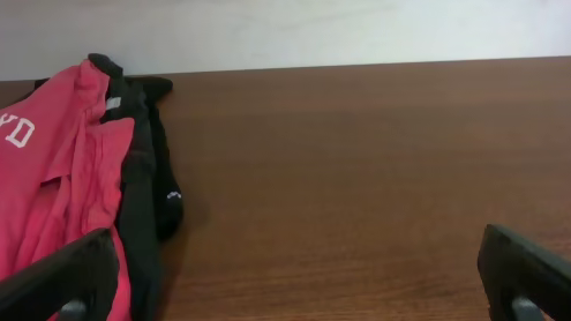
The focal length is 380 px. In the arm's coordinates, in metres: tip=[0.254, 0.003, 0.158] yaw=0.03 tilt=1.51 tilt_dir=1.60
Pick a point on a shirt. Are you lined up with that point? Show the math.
Shirt: at (0, 193)
Going straight down, the gripper lands: below the picture
Offset right in the picture ≈ -0.257 m
Offset up in the picture ≈ 0.172 m
Picture right, in the arm's axes = (cos(yaw), sin(yaw)) = (cos(0.03), sin(0.03)) = (1.000, 0.030)
Picture up, in the arm's axes = (-sin(yaw), cos(yaw)) = (-0.030, 1.000)
Move = offset right × picture right + offset up × picture up = -0.257 × (1.000, 0.030) + 0.172 × (-0.030, 1.000) = (-0.262, 0.164) m
Target = tip + move = (0.254, 0.003) + (-0.262, 0.164) = (-0.008, 0.167) m
Length of the move = √((-0.262)² + 0.164²) = 0.309 m
Lined up (within 0.02 m)? 0.309 ≥ 0.02, so no
